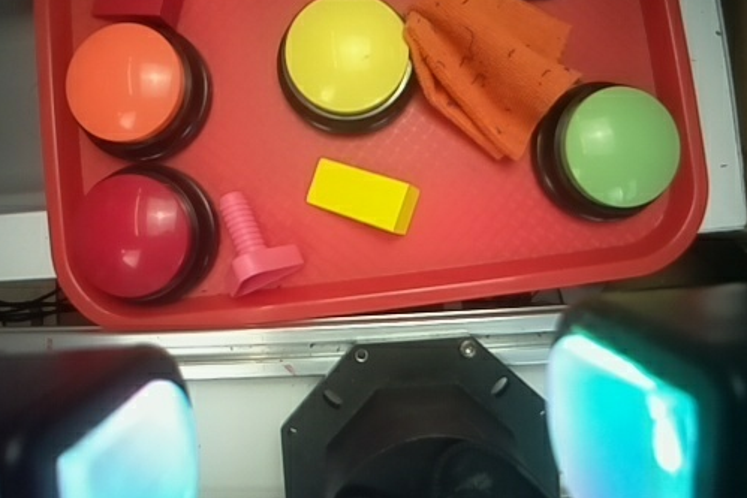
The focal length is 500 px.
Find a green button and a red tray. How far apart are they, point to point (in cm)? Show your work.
Green button: pixel (619, 147), depth ~ 27.9 cm
Red tray: pixel (57, 103), depth ~ 29.5 cm
Offset across the image ~ 33.7 cm
Depth offset = 29.5 - 27.9 = 1.6 cm
Distance = sqrt(offset across the image**2 + depth offset**2) = sqrt(33.7**2 + 1.6**2) = 33.7 cm
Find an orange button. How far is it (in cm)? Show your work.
Pixel: (124, 81)
Edge pixels: (82, 125), (167, 41)
Apparent size = sqrt((167 - 82)**2 + (125 - 41)**2) = 120 px
Real size ~ 6.8 cm
Distance = focal length * real size / apparent size = 500 * 6.8 / 120 = 28.3 cm
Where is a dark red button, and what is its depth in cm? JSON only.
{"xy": [136, 229], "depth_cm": 27.5}
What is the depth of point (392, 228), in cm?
28.9
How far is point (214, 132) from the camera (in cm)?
30.7
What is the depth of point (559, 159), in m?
0.29
